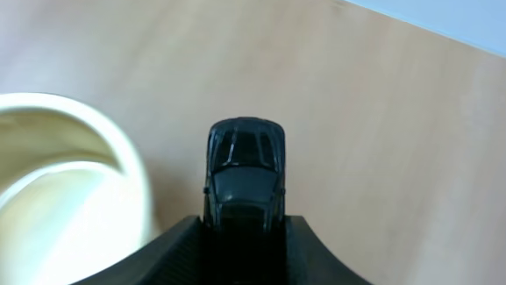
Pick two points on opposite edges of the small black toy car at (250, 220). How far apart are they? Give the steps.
Actual span ≈ 2.7 cm
Opposite edges: (203, 220), (283, 220)
Span in pixels = 283 - 203 = 80 px
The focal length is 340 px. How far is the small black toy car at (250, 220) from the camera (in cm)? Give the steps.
Distance from the camera = focal length · actual span / span in pixels = 340 · 2.7 / 80 = 11.5 cm
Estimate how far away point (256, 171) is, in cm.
11.1
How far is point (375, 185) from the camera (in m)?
0.26
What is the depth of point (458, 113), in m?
0.28
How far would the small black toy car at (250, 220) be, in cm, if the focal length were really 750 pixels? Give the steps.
Distance from the camera = focal length · actual span / span in pixels = 750 · 2.7 / 80 = 25.3 cm
